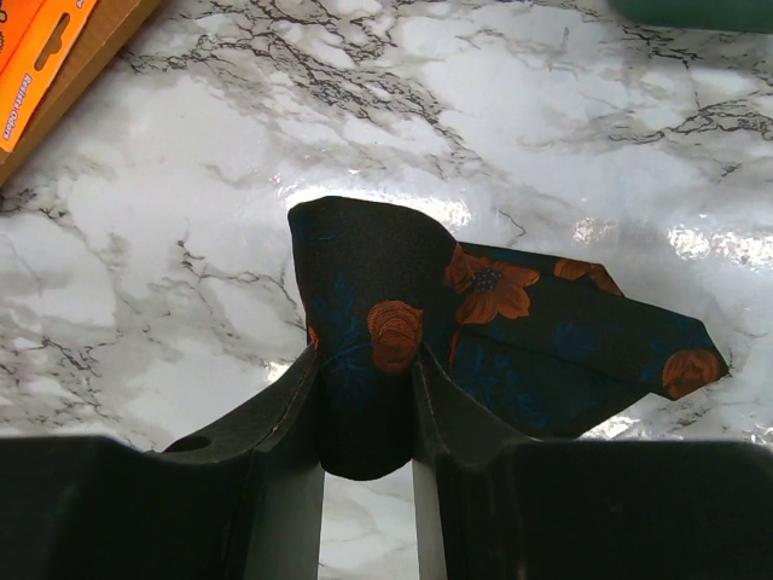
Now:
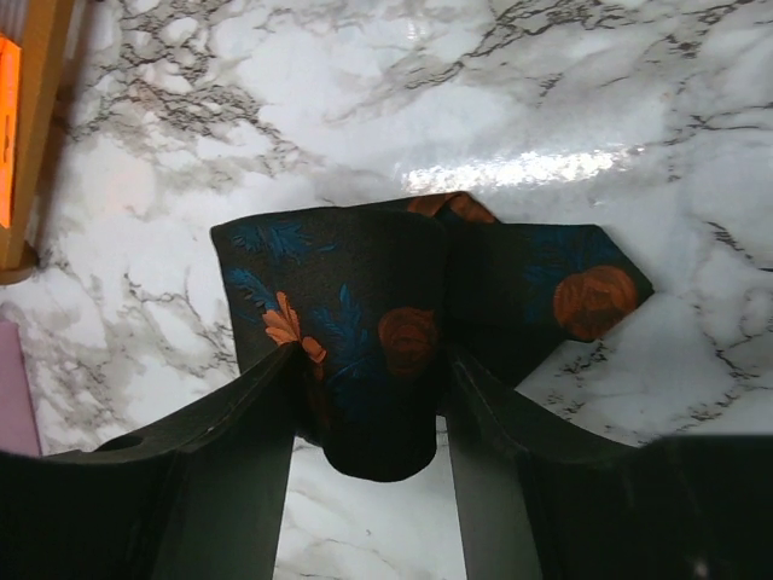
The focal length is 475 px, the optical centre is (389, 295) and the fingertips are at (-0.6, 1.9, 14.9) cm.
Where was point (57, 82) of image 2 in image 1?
[157, 3]
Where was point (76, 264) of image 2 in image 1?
[84, 215]
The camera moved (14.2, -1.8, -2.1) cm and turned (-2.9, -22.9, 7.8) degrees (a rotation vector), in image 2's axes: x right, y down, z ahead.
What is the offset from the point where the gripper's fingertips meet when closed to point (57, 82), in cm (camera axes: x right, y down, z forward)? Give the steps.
Same point in image 1: (157, 3)
Lens distortion: small
Without the rotation = (157, 3) rotated by (2.9, 22.9, -7.8) degrees = (325, 25)
Disparity in x = 325 - 57 = 268 px
Pixels from centre = 325 - 389 = -64 px
Depth = (focal length * move right - pixels from centre * move ahead) / disparity = (475 * 14.2 - (-64) * (-2.1)) / 268 = (6745 - 134.4) / 268 = 6610.6 / 268 = 24.7 cm
Right of the camera ≈ -17.6 cm
Down from the camera ≈ -11.2 cm
From the fingertips = (right, down, depth) - fingertips = (-17.6, -11.2, 24.7) - (-0.6, 1.9, 14.9) = (-17.0, -13.1, 9.8) cm
Between the fingers? no
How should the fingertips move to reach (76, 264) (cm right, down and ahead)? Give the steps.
Same point in image 1: (84, 215)
Lens distortion: small
Without the rotation = (84, 215) rotated by (2.9, 22.9, -7.8) degrees = (297, 228)
Disparity in x = 297 - 76 = 221 px
Pixels from centre = 297 - 389 = -92 px
Depth = (focal length * move right - pixels from centre * move ahead) / disparity = (475 * 14.2 - (-92) * (-2.1)) / 221 = (6745 - 193.2) / 221 = 6551.8 / 221 = 29.6 cm
Right of the camera ≈ -19.8 cm
Down from the camera ≈ -2.0 cm
From the fingertips = (right, down, depth) - fingertips = (-19.8, -2.0, 29.6) - (-0.6, 1.9, 14.9) = (-19.2, -3.9, 14.7) cm
Between the fingers? no
